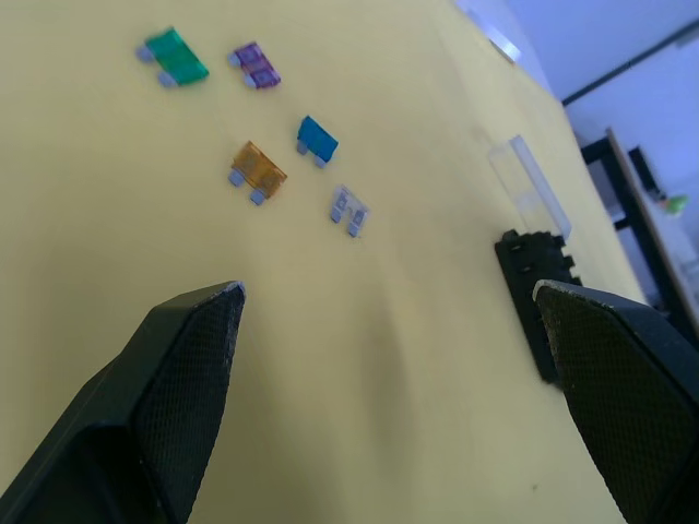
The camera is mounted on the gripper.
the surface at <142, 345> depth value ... 0.066 m.
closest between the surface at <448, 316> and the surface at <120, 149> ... The surface at <120, 149>.
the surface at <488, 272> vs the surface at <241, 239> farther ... The surface at <488, 272>.
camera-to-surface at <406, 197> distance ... 0.227 m.
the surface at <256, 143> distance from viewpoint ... 0.165 m.
